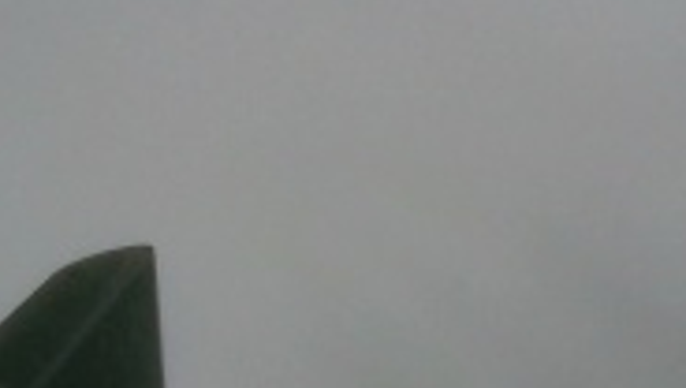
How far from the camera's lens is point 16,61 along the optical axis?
286mm

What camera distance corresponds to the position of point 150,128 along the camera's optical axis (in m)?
0.26

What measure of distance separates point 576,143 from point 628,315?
6.1cm

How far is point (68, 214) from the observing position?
0.24 metres

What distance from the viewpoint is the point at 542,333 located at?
20.5 cm

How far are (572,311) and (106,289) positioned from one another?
150 mm

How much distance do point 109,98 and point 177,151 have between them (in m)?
0.04

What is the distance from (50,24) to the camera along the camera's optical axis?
0.975 feet

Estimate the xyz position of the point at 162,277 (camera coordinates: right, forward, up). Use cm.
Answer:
(-5.0, 22.5, -2.3)

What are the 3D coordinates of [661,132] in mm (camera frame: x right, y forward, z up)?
(98, 246, 19)

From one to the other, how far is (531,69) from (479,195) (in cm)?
5.7

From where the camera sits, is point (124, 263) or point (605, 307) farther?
point (605, 307)

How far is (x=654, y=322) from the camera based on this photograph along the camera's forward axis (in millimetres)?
205

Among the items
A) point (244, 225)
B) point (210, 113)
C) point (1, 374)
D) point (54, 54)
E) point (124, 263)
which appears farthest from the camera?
point (54, 54)

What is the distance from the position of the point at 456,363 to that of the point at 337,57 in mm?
120

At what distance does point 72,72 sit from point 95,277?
20.6cm

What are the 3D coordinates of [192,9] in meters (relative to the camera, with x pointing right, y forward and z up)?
(-0.054, 0.298, 0.066)

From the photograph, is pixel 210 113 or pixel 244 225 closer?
pixel 244 225

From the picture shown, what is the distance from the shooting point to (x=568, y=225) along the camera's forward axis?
226mm

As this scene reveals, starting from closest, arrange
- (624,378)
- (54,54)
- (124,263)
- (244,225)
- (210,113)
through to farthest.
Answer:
(124,263)
(624,378)
(244,225)
(210,113)
(54,54)

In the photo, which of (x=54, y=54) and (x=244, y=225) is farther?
(x=54, y=54)

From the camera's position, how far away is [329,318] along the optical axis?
212mm

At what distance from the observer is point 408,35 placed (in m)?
0.28
